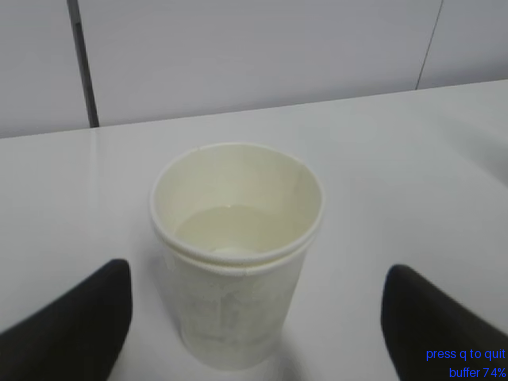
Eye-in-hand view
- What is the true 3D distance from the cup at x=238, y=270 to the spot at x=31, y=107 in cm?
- 28.9 centimetres
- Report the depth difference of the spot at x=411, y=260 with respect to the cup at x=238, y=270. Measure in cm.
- 11.5 centimetres
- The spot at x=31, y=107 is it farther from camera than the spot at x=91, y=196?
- yep
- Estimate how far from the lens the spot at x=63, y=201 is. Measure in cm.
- 26.7 centimetres
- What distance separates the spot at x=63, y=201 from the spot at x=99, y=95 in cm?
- 12.0 centimetres
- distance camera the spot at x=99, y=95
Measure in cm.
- 34.8 centimetres
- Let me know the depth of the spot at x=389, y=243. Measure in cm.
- 25.6 centimetres
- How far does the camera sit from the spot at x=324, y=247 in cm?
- 24.7 centimetres
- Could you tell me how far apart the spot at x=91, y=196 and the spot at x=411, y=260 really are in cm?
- 21.6 centimetres
